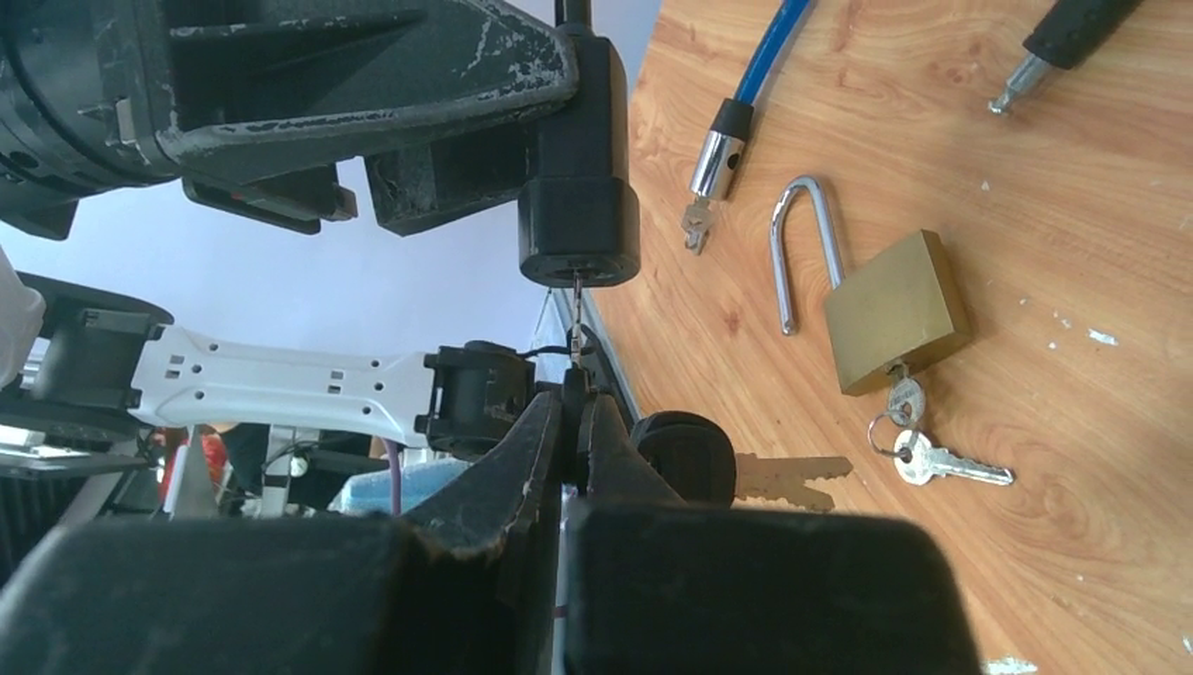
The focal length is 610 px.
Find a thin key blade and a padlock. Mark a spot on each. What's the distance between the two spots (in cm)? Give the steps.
Thin key blade: pixel (946, 464), depth ≈ 20.9 cm
Padlock: pixel (892, 308), depth ≈ 22.7 cm
Difference in the image plane ≈ 5.6 cm
Depth difference = 22.7 - 20.9 = 1.8 cm
Distance = √(difference in the image plane² + depth difference²) = √(5.6² + 1.8²) = 5.9 cm
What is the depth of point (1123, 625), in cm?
15.6
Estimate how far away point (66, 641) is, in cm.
3.0
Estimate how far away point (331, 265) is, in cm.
70.5
